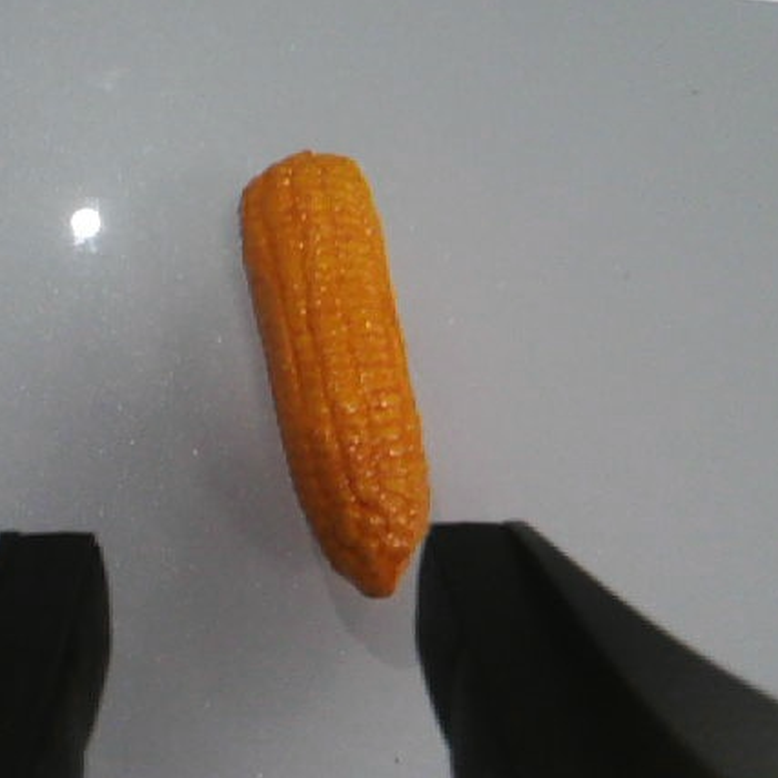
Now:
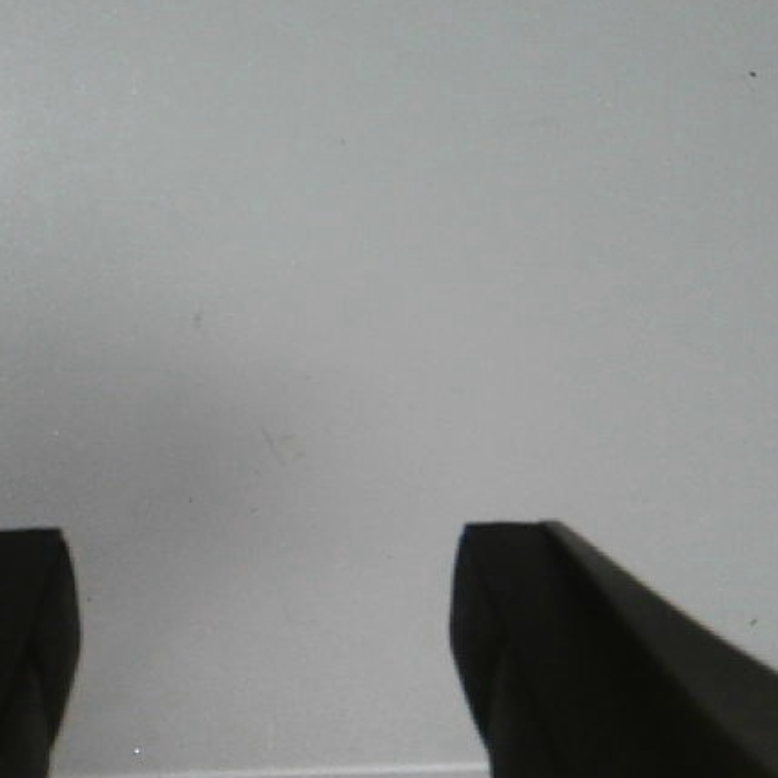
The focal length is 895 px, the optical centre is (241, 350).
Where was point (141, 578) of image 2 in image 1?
out of view
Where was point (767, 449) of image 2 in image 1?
out of view
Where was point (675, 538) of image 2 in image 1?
out of view
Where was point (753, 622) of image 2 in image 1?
out of view
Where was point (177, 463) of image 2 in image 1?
[381, 698]
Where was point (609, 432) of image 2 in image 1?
out of view
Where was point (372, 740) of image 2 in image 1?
out of view
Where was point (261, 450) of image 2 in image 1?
hidden
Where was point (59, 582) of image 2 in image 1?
on the gripper
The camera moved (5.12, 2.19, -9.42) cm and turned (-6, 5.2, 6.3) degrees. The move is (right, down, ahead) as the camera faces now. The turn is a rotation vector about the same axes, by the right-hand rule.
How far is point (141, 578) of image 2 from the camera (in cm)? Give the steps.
In image 1: out of view, so can't triangulate
Depth by eye ~ 35.0 cm
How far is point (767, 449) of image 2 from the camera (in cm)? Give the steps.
In image 1: out of view, so can't triangulate
Depth by eye ~ 37.1 cm
